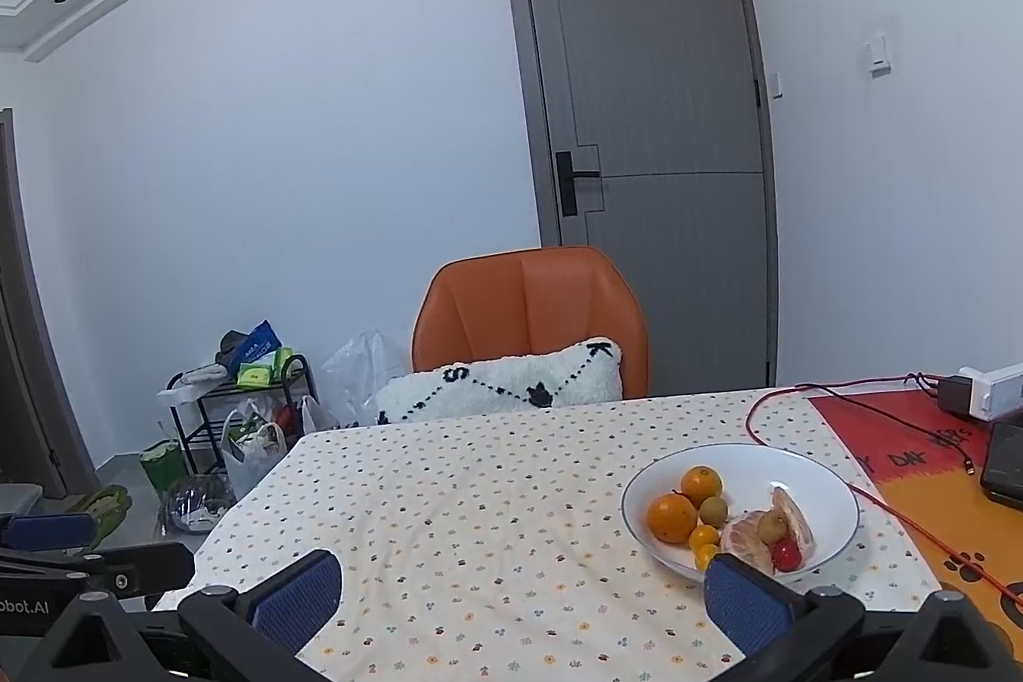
Say right or left: which way should the plate at 751,469 move to be centred horizontally in this photo? left
Please say whether the orange at 670,514 is too wide for gripper fingers that open to 2.5 cm. yes
Must the orange at 670,514 go left or right to be in the horizontal centre of the picture? left
What is the camera-frame offset (left/right, up/down, forward/back) of the small red fruit at 785,555 relative to the orange at 670,514? (Unit: centimeters) No need to be exact. 8 cm to the right, 3 cm down, 5 cm back
